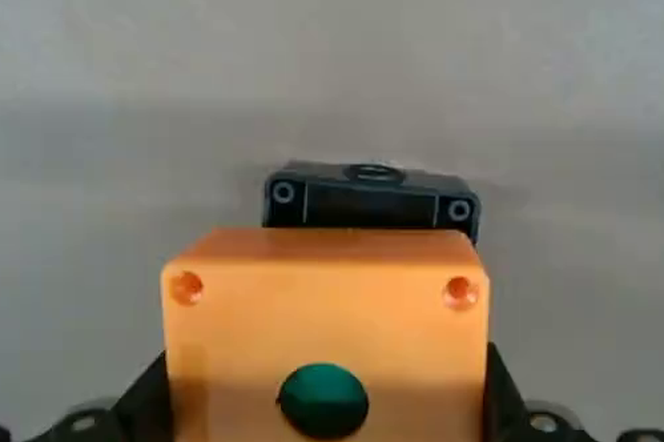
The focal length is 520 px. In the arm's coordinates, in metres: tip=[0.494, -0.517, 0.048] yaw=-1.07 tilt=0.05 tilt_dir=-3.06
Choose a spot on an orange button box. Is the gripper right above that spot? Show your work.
Orange button box: at (326, 373)
Spot straight below the gripper: (335, 354)
Error right in the picture ≈ 0.001 m
Error up in the picture ≈ 0.013 m (measured parallel to the ground, though from here the point appears below the landing spot)
Picture right, in the arm's axes = (cos(yaw), sin(yaw)) = (cos(-1.07), sin(-1.07)) = (0.480, -0.877)
Picture up, in the arm's axes = (-sin(yaw), cos(yaw)) = (0.877, 0.480)
Move = error right × picture right + error up × picture up = 0.001 × (0.480, -0.877) + 0.013 × (0.877, 0.480) = (0.012, 0.005) m
Target = tip + move = (0.494, -0.517) + (0.012, 0.005) = (0.506, -0.512) m
Length of the move = √(0.012² + 0.005²) = 0.013 m
Lined up (within 0.02 m)? 0.013 < 0.02, so yes
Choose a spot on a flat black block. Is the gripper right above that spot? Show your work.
Flat black block: at (369, 199)
Spot straight below the gripper: (335, 354)
Error right in the picture ≈ 0.010 m
Error up in the picture ≈ 0.045 m
Picture right, in the arm's axes = (cos(yaw), sin(yaw)) = (cos(-1.07), sin(-1.07)) = (0.480, -0.877)
Picture up, in the arm's axes = (-sin(yaw), cos(yaw)) = (0.877, 0.480)
Move = error right × picture right + error up × picture up = 0.010 × (0.480, -0.877) + 0.045 × (0.877, 0.480) = (0.044, 0.013) m
Target = tip + move = (0.494, -0.517) + (0.044, 0.013) = (0.538, -0.504) m
Length of the move = √(0.044² + 0.013²) = 0.046 m
Lined up (within 0.02 m)? 0.046 ≥ 0.02, so no
